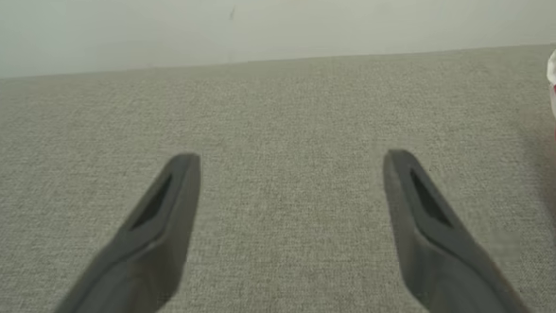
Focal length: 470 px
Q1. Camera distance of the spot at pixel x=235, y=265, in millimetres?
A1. Around 214 mm.

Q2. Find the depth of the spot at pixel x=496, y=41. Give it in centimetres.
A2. Around 53.3 cm.

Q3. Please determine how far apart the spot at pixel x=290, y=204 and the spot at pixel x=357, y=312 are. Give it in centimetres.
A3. Around 7.1 cm.

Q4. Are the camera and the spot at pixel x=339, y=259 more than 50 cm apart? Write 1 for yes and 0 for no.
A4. 0

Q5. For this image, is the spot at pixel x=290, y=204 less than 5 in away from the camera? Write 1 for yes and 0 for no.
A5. 0

